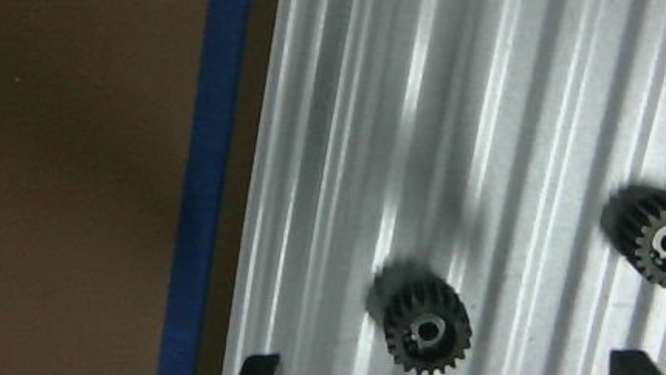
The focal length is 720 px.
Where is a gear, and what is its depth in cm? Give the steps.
Pixel: (426, 321)
Edges: (415, 280), (437, 369)
Size in the image = √((437 - 415)² + (369 - 280)²) = 92 px
Physical size ≈ 2.2 cm
Distance = focal length × physical size / size in the image = 720 × 2.2 / 92 = 17.2 cm
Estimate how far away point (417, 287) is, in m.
0.184
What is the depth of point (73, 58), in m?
0.175
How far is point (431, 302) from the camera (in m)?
0.177
